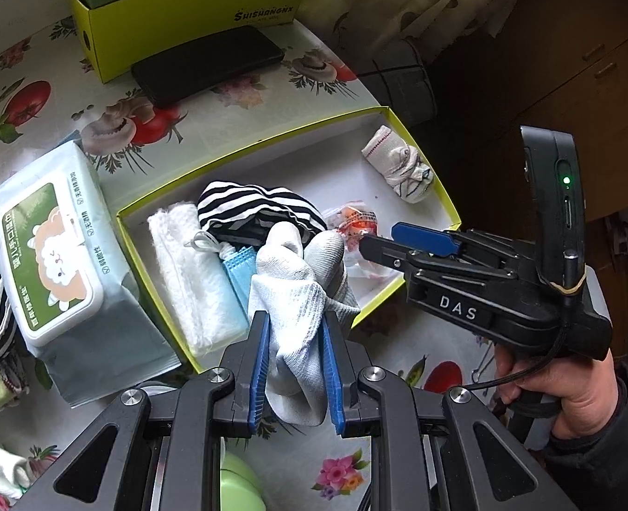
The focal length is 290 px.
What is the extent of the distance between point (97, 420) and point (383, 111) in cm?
33.4

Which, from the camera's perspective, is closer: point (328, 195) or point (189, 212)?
point (189, 212)

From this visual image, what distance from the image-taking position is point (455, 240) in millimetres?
202

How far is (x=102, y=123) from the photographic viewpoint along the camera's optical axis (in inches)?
7.46

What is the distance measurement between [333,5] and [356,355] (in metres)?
0.44

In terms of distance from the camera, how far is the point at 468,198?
0.92m

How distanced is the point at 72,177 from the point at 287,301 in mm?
153

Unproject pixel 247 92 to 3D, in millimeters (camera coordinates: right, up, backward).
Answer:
(-66, 167, -253)

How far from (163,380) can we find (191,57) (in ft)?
0.99

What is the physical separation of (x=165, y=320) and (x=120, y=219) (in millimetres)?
74

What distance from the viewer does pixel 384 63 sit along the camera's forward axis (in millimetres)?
547

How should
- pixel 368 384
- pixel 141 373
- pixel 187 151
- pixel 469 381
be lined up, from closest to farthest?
pixel 368 384
pixel 141 373
pixel 187 151
pixel 469 381

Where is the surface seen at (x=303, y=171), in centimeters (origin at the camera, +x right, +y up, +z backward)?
(-0.9, 7.7, -25.1)

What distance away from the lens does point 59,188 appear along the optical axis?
117 millimetres

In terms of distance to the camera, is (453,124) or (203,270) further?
(453,124)

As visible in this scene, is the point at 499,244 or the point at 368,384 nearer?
the point at 368,384

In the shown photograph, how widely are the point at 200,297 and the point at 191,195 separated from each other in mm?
75

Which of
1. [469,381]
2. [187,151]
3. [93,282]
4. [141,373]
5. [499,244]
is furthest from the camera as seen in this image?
[469,381]

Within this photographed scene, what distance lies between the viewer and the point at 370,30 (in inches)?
13.82

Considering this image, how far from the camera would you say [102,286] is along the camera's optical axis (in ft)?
0.40

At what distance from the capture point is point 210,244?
0.598 ft

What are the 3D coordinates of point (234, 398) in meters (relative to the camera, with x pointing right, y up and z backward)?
(-0.023, -0.042, -0.074)

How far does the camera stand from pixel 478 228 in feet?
3.11
